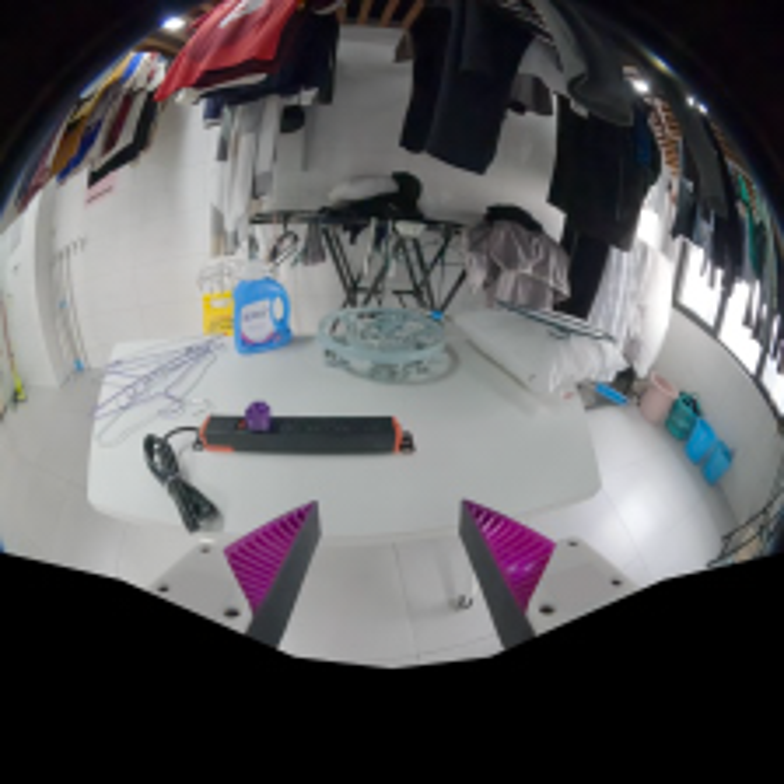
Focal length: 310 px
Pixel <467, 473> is 0 mm above the work surface.
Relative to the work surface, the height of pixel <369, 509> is 0 mm.
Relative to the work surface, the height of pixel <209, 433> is 38 mm.
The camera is 352 mm above the work surface.
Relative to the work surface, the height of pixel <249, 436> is 36 mm.
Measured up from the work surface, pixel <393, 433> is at 41 mm.
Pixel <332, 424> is 41 mm above the work surface.
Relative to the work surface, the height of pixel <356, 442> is 27 mm.
